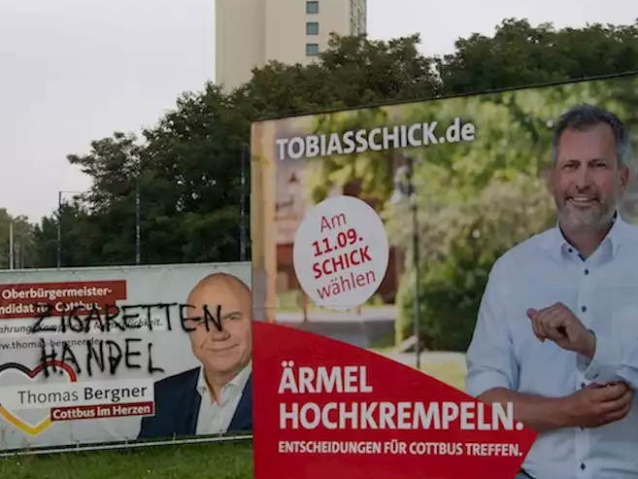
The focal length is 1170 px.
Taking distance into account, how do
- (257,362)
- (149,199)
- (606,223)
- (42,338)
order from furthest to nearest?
(149,199)
(42,338)
(257,362)
(606,223)

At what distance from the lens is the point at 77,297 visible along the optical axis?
13240 mm

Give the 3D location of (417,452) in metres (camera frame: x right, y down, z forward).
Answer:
(0.67, 1.45, 8.07)

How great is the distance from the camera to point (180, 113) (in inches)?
2147

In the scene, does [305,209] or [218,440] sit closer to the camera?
[305,209]

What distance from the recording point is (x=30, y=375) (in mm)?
13053

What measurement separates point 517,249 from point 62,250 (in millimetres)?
60455

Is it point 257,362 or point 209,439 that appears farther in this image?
point 209,439

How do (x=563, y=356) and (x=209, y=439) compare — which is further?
(x=209, y=439)

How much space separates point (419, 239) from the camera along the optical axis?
8.24 meters

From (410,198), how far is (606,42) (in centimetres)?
3784

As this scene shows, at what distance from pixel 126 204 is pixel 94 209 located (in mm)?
4146

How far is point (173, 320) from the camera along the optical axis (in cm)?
1354

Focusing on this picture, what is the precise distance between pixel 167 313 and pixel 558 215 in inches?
268

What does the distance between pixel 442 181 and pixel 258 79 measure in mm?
43068

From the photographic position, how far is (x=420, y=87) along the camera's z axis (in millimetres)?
46147

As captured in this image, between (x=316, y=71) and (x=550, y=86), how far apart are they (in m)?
42.1

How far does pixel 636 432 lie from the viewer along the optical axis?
24.0 feet

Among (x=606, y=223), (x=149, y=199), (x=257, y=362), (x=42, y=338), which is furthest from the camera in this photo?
(x=149, y=199)

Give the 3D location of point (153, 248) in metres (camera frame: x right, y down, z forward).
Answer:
(-6.91, 0.36, 48.97)

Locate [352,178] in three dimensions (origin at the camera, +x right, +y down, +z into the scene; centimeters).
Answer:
(24, -44, 850)

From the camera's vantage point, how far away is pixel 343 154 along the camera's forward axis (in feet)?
28.0

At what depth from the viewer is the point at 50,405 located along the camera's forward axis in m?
13.1
